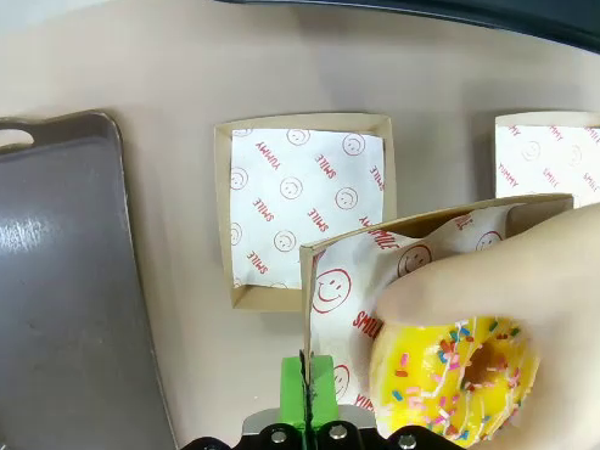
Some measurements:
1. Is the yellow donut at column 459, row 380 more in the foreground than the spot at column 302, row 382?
No
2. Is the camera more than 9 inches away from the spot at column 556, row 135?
Yes
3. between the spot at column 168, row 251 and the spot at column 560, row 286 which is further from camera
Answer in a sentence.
Looking at the spot at column 168, row 251 and the spot at column 560, row 286, the one further back is the spot at column 168, row 251.
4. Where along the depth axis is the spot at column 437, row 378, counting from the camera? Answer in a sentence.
The z-distance from the camera to the spot at column 437, row 378 is 6.6 inches.
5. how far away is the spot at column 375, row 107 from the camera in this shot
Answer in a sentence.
In camera coordinates, the spot at column 375, row 107 has a depth of 13.3 inches.
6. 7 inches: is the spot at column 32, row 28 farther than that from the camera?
Yes
